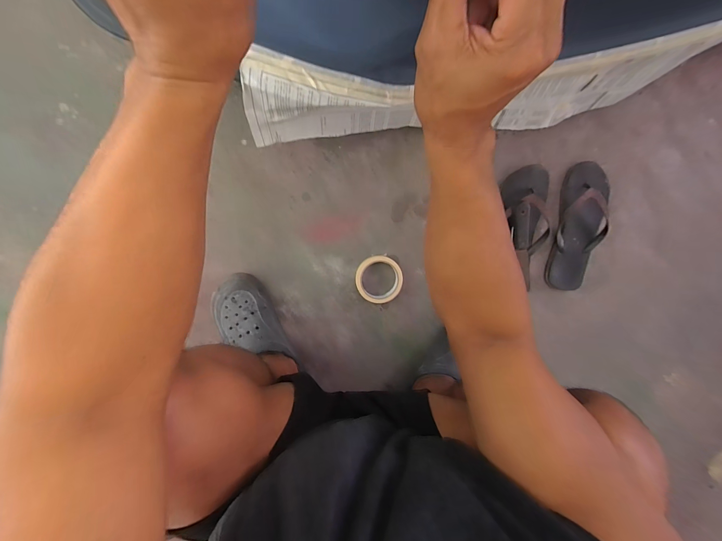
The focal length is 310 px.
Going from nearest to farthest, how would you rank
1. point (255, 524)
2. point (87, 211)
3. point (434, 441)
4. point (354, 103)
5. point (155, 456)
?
point (87, 211)
point (155, 456)
point (255, 524)
point (434, 441)
point (354, 103)

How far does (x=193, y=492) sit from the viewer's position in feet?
0.920

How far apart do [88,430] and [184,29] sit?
0.212 m

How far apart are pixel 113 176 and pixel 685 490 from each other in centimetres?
157.7

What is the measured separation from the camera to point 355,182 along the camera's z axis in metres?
0.630

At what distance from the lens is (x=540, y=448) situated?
0.793 ft

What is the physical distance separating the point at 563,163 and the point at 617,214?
216mm

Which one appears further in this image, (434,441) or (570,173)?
(570,173)

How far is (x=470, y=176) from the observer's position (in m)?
0.256

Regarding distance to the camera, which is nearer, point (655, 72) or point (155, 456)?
point (155, 456)

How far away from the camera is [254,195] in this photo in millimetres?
613

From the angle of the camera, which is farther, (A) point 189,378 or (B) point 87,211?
(A) point 189,378

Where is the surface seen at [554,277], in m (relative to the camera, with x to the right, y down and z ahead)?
(0.433, 0.015, 0.691)

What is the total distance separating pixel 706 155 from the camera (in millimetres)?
715

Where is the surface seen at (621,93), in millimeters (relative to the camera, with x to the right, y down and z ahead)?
(484, -328, 572)

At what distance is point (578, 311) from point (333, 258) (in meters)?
0.564

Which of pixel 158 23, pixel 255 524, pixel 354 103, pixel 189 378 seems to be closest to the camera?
pixel 158 23

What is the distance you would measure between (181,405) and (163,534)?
9.9 cm

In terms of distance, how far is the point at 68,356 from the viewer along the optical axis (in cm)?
16.5

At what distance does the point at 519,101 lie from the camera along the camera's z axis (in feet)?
1.737

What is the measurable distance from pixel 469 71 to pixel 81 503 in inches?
12.42

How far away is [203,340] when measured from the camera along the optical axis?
0.657 m

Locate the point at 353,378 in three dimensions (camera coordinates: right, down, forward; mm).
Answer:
(-16, 240, 685)
